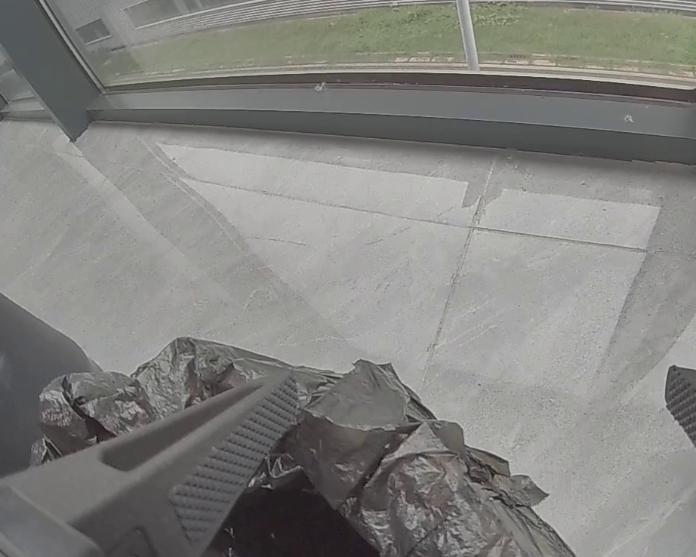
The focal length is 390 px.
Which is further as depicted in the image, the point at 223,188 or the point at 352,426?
the point at 223,188

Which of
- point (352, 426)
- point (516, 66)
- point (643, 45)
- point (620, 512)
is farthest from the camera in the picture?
point (516, 66)

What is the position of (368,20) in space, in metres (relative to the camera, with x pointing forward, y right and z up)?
(0.460, 0.009, 0.342)

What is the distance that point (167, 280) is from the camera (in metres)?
0.575

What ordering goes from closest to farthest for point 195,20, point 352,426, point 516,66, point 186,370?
point 352,426 → point 186,370 → point 516,66 → point 195,20

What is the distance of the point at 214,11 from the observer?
1.872ft

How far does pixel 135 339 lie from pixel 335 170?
36.1 centimetres

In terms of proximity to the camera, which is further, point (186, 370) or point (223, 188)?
point (223, 188)

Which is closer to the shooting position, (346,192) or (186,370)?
(186,370)

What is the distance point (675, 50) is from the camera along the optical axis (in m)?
0.280

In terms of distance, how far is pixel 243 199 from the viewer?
595mm

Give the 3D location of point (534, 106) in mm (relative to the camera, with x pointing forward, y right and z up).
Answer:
(405, 221, 206)

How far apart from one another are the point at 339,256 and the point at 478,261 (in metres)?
0.165

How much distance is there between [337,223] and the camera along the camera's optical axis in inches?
19.68

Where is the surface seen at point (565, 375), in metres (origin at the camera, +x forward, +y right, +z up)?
(0.311, 0.183, -0.094)

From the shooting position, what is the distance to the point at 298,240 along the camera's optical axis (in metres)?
0.513

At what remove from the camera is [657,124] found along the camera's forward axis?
321 millimetres

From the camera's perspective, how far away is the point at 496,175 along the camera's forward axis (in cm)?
43.7

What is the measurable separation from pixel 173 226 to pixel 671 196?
0.701m

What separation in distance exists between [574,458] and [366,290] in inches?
10.30

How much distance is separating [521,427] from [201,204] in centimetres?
54.7

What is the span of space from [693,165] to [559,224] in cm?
19.0

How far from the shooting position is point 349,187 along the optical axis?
52.2 centimetres
